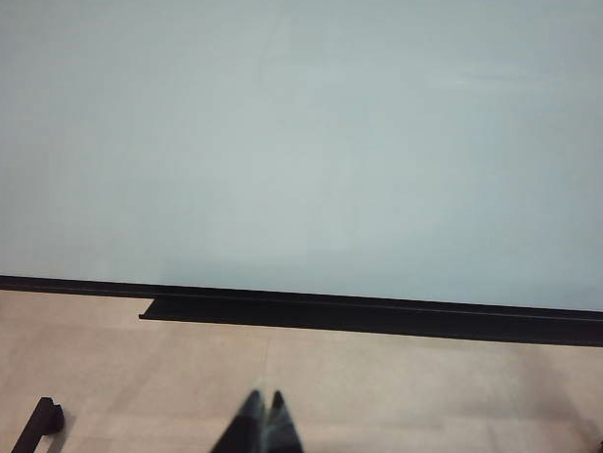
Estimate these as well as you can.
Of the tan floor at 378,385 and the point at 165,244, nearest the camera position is the tan floor at 378,385.
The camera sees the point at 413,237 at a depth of 15.0 inches.
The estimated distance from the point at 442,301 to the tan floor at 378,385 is 4.9 inches.
